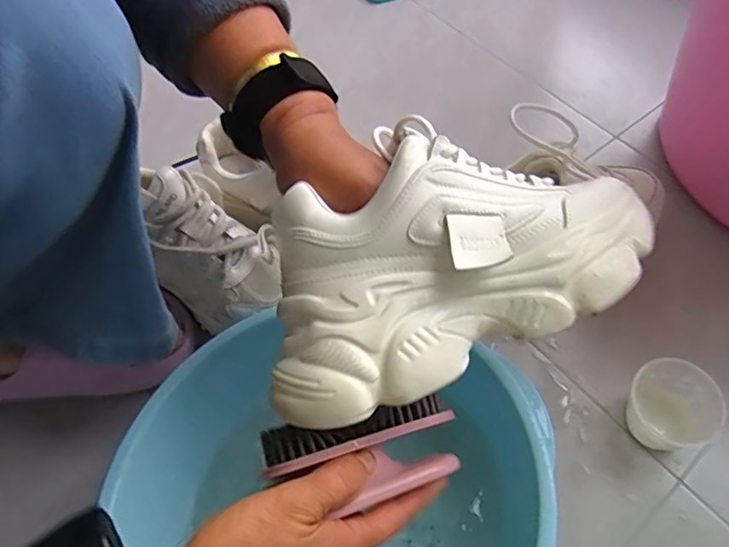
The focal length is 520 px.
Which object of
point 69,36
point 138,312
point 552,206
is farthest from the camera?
point 138,312

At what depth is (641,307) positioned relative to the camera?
51.7 centimetres

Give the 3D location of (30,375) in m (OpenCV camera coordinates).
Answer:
(-0.273, 0.086, 0.484)

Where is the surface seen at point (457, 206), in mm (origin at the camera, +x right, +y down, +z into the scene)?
(51, -36, 272)

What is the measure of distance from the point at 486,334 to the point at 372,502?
0.106m

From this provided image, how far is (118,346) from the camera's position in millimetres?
403

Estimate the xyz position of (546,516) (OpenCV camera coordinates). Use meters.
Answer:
(0.123, 0.163, 0.330)

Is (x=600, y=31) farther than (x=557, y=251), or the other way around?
(x=600, y=31)

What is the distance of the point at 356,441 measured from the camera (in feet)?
0.904

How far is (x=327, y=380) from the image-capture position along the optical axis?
0.835 feet

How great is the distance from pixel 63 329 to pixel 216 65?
0.711ft

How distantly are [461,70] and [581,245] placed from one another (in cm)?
54.1

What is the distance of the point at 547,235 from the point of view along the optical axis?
0.276 m

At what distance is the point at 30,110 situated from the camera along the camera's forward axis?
25.7cm

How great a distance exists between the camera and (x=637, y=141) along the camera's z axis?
61.7cm

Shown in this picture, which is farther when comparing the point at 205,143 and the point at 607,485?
the point at 205,143

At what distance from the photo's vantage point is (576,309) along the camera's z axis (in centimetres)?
26.5

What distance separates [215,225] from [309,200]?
0.738 ft

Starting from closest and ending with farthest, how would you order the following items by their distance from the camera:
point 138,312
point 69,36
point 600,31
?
point 69,36 < point 138,312 < point 600,31

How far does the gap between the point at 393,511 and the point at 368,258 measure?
0.137m

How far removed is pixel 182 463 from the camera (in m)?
0.423

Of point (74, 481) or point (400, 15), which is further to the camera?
point (400, 15)

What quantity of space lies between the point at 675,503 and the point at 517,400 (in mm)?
187
